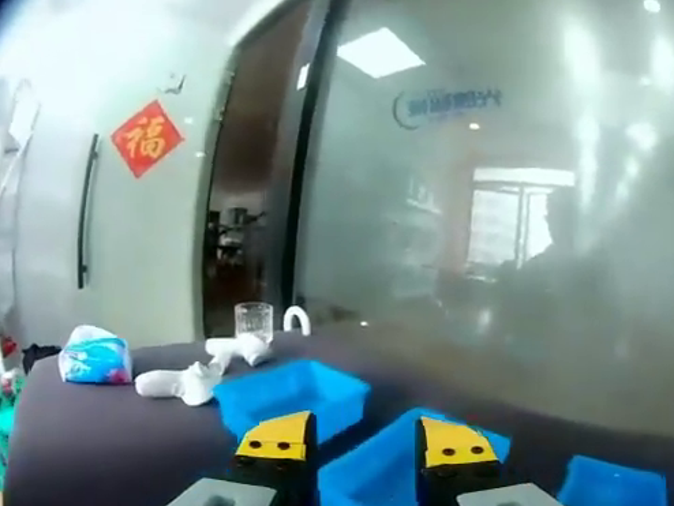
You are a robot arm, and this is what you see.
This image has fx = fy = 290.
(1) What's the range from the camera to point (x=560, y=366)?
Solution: 0.323 m.
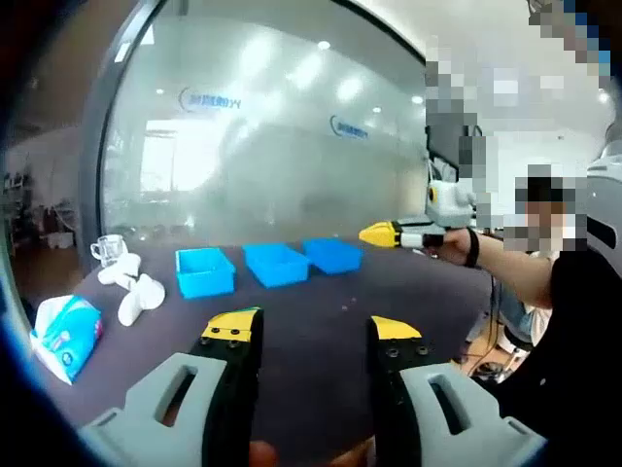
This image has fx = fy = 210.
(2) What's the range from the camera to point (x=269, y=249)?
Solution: 0.571 m.
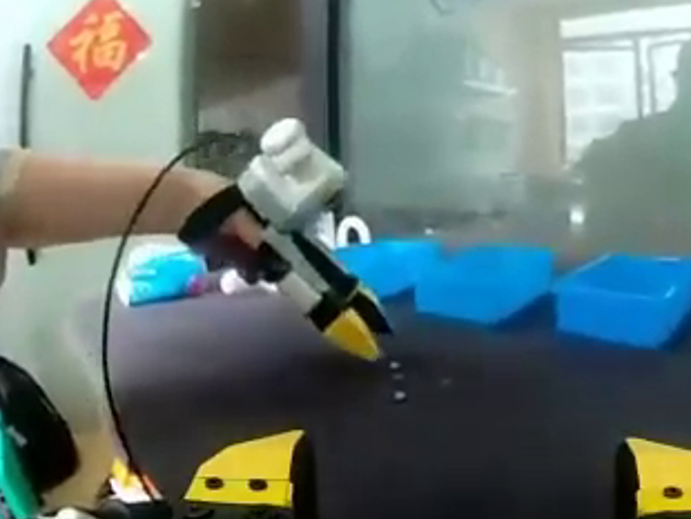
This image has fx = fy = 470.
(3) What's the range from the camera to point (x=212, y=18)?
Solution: 1.682 m.
